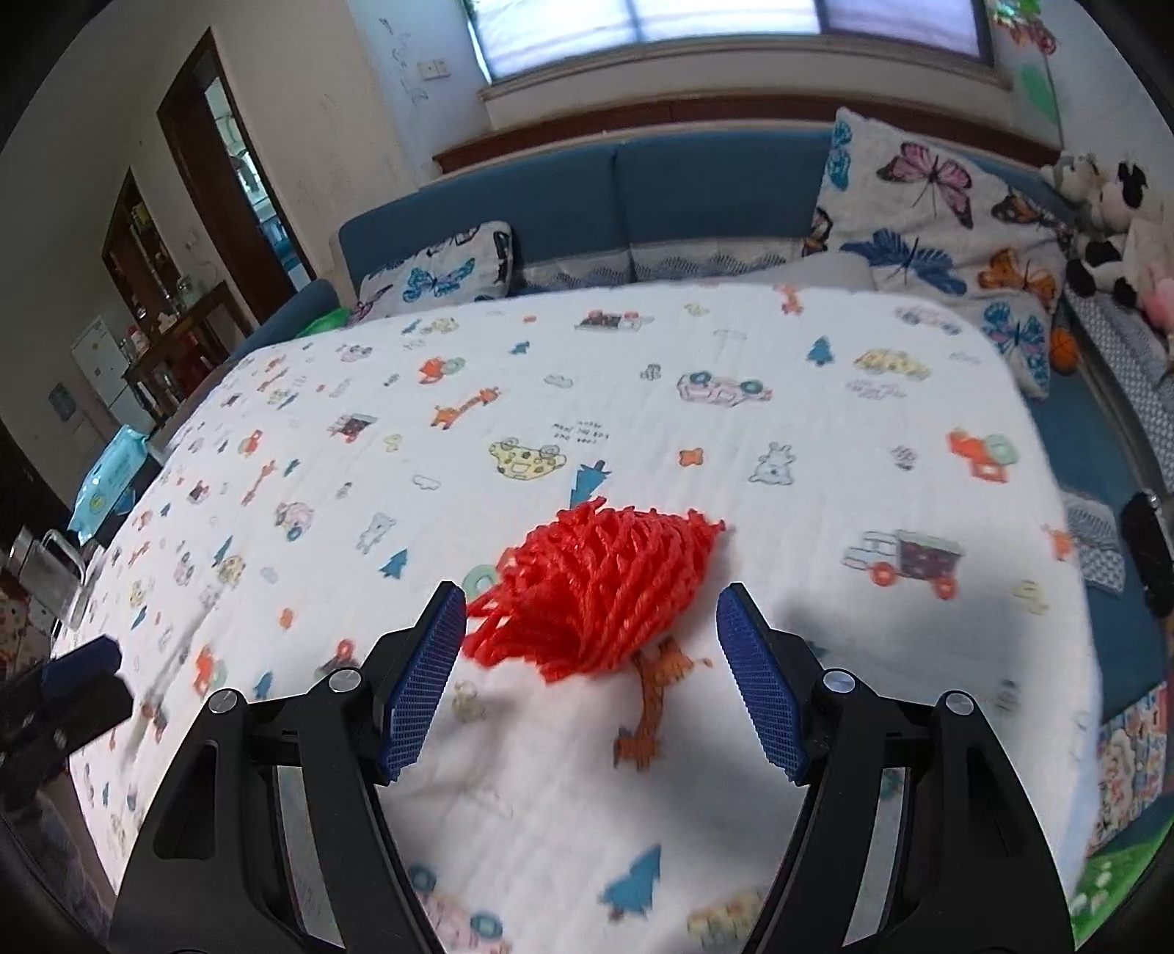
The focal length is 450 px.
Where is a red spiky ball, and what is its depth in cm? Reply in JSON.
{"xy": [596, 581], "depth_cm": 13.1}
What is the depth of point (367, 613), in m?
0.20
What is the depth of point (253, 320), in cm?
207.2
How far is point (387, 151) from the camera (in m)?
1.11
